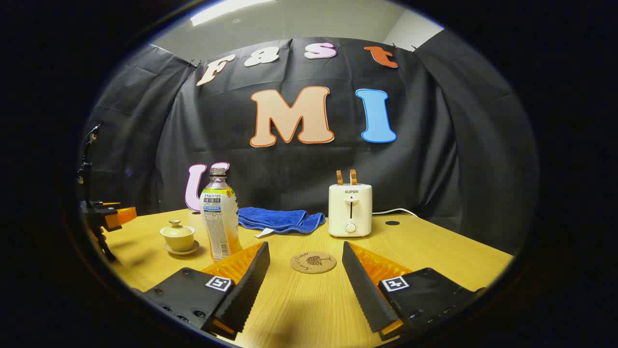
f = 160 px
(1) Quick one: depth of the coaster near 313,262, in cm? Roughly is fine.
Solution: 31 centimetres
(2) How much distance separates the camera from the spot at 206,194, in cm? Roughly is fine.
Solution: 21 centimetres
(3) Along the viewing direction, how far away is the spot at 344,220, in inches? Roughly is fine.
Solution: 18 inches
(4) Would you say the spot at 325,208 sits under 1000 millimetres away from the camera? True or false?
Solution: True
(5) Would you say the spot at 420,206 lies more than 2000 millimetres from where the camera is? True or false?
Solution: False
